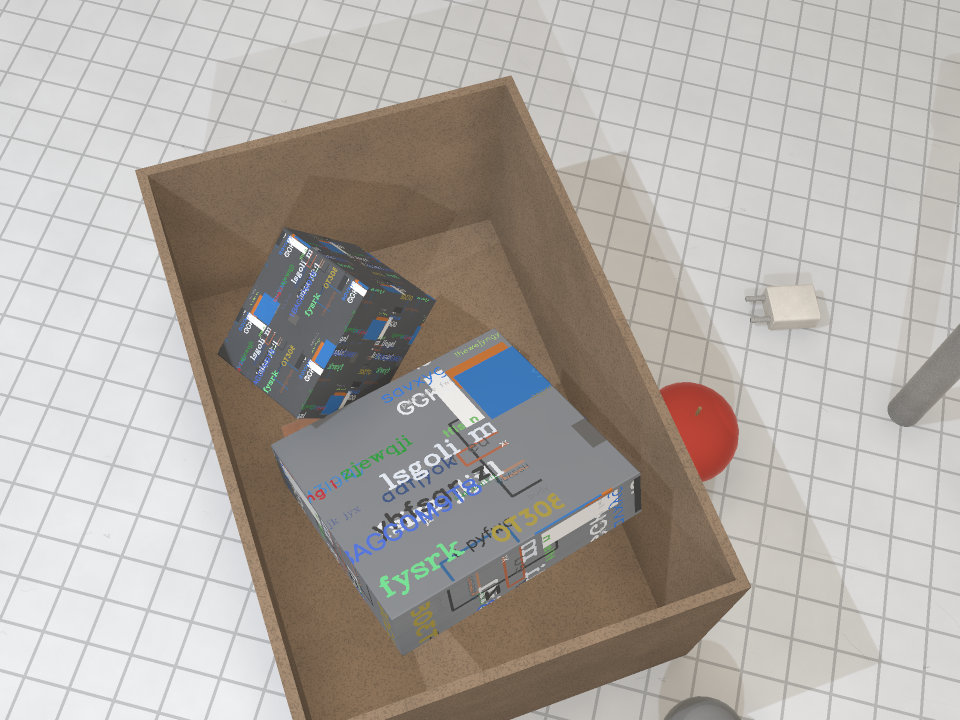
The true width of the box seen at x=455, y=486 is seventeen centimetres.
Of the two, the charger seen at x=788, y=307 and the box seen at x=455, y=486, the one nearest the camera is the box.
